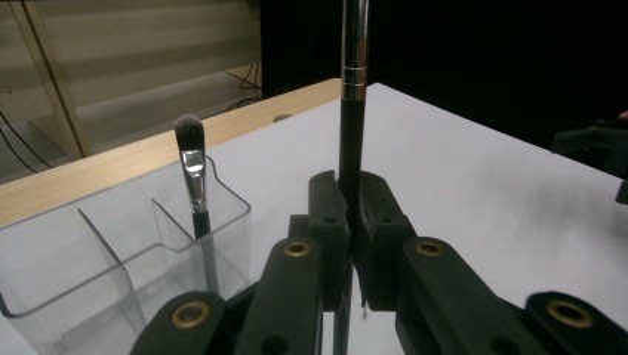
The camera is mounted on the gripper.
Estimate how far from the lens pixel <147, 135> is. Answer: 158.6 cm
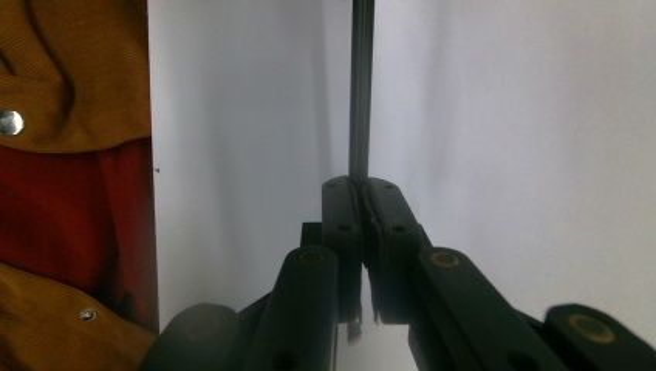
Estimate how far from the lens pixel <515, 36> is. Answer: 14.3 cm
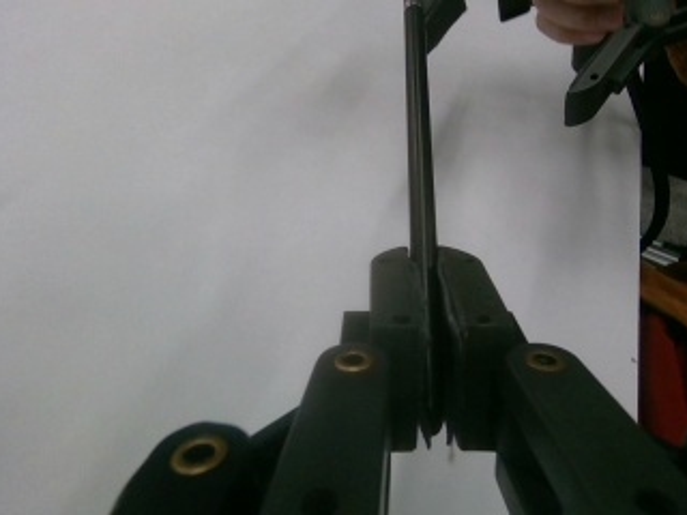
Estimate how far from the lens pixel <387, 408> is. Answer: 6.3 cm
